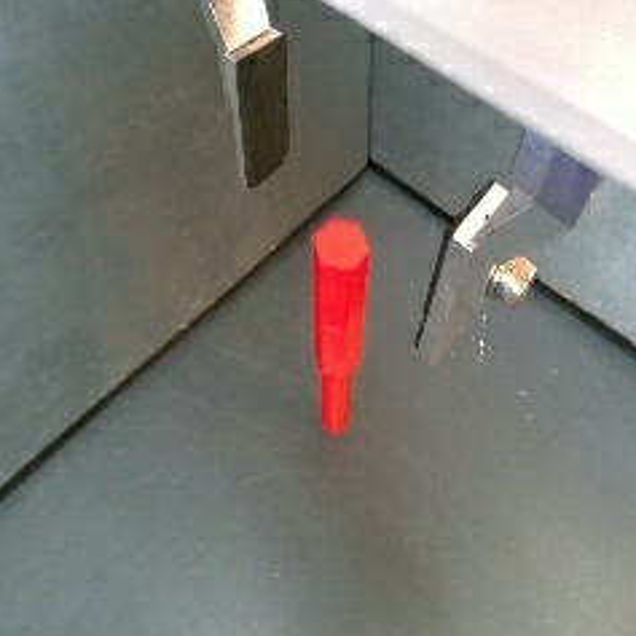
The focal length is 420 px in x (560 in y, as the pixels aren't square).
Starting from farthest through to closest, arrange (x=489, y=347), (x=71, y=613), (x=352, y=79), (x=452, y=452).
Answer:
(x=352, y=79) > (x=489, y=347) > (x=452, y=452) > (x=71, y=613)

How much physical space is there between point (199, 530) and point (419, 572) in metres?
0.11

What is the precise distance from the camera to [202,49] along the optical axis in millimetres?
269

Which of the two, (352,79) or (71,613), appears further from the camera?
(352,79)

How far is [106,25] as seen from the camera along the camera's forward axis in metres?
0.24

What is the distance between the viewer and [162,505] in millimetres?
214

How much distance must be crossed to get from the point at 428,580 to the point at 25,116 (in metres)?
0.27

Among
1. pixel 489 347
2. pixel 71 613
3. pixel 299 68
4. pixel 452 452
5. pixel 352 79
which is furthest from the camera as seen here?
pixel 352 79

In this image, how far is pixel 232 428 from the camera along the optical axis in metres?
0.24

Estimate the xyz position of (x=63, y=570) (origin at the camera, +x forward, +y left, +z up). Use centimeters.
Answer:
(19.8, 12.3, -9.1)

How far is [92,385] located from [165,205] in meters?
0.09

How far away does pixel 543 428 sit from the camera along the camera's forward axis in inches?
9.29

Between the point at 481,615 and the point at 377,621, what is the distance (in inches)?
1.88

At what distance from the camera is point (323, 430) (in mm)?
235

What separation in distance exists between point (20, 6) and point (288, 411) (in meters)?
0.21

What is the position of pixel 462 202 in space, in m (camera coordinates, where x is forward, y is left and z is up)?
(0.309, -0.106, 0.064)

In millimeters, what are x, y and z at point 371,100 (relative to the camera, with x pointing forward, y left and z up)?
(349, -44, 135)

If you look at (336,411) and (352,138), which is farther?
(352,138)

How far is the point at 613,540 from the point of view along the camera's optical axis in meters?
0.20

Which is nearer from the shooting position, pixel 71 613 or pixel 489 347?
pixel 71 613

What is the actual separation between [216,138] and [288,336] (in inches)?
4.25

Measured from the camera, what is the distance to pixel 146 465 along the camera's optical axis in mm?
225

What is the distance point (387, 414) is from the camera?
24.0 centimetres
